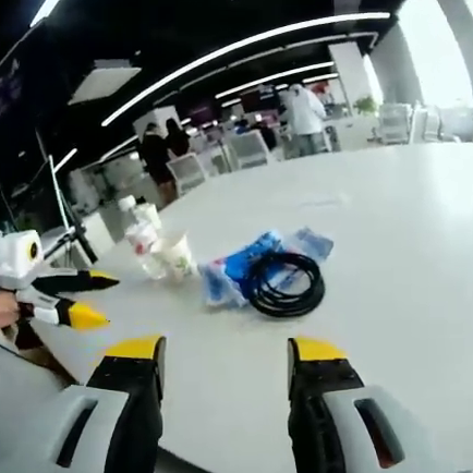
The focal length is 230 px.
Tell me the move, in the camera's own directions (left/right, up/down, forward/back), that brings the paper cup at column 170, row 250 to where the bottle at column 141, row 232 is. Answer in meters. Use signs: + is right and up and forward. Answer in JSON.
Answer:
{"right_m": -0.068, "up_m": 0.030, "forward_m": 0.042}
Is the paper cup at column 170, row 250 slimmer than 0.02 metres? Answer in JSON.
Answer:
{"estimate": false}
